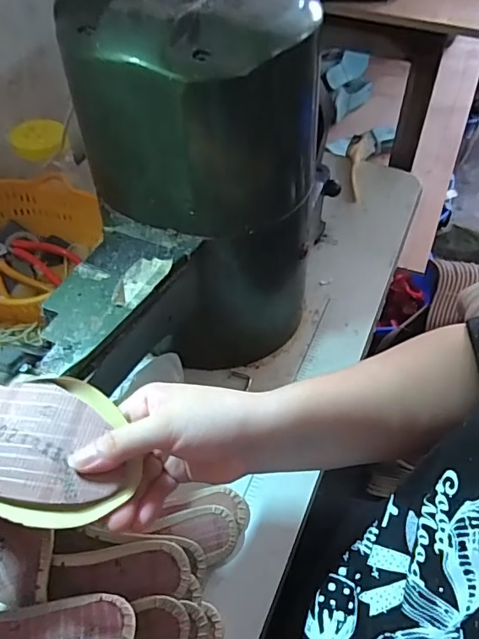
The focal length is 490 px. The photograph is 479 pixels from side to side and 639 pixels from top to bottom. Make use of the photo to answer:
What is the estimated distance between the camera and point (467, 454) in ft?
0.78

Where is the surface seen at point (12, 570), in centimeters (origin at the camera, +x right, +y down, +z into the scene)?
(-16.5, 18.5, 33.8)

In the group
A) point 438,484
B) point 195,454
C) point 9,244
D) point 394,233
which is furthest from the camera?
point 394,233

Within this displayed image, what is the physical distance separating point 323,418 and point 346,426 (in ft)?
0.07

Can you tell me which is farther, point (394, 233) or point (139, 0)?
point (394, 233)

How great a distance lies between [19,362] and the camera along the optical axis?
1.095ft

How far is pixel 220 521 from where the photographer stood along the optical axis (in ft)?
1.40

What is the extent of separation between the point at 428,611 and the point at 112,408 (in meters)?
0.22

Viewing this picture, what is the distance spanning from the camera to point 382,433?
0.34 metres

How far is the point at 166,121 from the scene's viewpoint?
0.38m

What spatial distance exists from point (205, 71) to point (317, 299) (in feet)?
1.12

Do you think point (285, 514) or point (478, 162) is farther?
point (478, 162)

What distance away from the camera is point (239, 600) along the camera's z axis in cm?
39.6

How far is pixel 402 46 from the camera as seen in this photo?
2.382 ft

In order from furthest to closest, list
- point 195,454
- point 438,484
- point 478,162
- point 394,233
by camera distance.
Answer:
point 478,162
point 394,233
point 195,454
point 438,484

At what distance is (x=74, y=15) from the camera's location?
1.303ft

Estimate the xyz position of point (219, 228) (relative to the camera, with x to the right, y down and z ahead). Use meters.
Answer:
(-0.015, -0.071, 0.431)

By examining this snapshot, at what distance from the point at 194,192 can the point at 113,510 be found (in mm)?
251

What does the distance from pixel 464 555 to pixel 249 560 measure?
0.25 metres

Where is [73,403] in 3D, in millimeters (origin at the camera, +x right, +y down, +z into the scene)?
(-109, 58, 322)

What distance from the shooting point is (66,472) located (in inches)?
11.57

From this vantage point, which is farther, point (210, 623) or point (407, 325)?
point (407, 325)

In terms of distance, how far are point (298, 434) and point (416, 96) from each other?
0.64m
